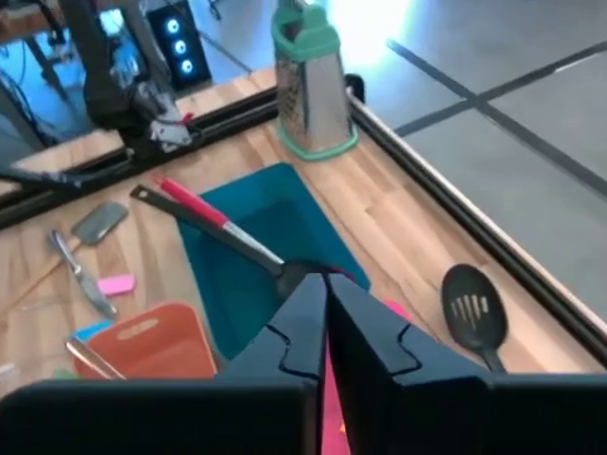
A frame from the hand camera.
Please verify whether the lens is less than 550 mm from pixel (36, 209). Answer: no
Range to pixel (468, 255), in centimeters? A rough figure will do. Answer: 55 cm
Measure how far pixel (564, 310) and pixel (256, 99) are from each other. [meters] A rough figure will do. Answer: 0.63 m
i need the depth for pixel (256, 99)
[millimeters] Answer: 816 mm
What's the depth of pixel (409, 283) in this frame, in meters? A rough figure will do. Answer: 0.54 m
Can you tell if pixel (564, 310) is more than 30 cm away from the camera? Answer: yes
